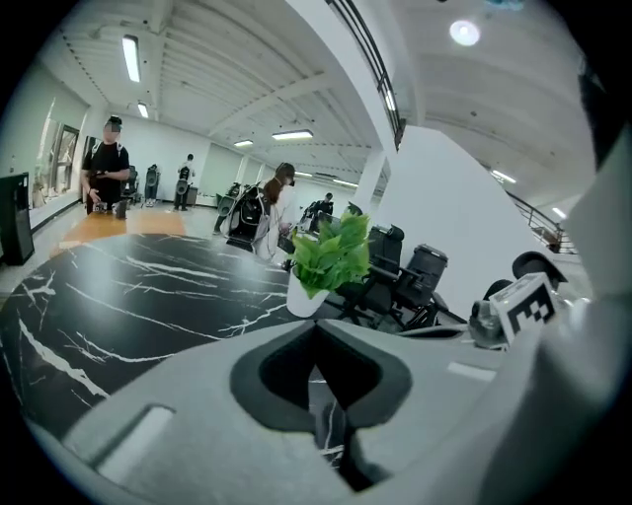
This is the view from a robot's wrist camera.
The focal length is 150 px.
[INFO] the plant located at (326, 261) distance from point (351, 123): 10 ft
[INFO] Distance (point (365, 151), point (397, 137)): 4 ft
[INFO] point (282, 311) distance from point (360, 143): 12 ft
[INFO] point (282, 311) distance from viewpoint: 1 ft
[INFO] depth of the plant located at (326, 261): 1 ft
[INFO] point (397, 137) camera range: 10 ft
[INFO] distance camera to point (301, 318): 1 ft
